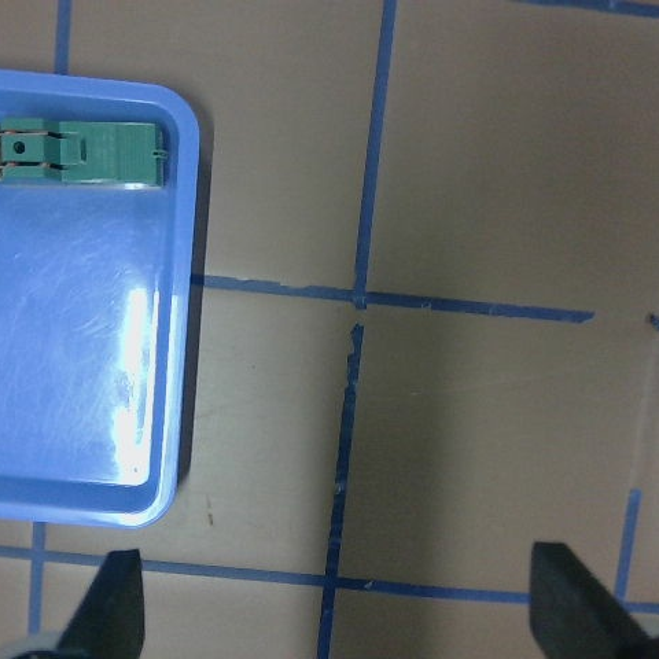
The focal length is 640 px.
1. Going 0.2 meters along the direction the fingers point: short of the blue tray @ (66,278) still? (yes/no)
yes
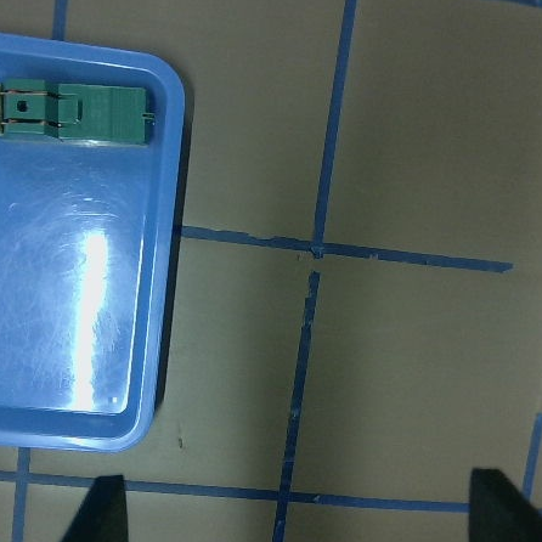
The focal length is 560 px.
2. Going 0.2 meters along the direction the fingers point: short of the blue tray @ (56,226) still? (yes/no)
yes
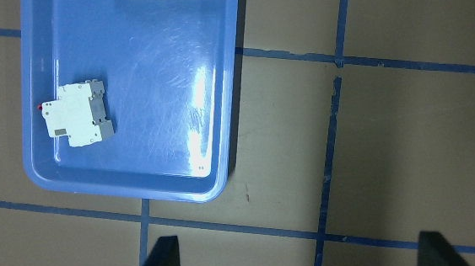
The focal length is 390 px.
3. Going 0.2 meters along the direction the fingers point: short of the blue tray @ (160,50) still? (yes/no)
yes
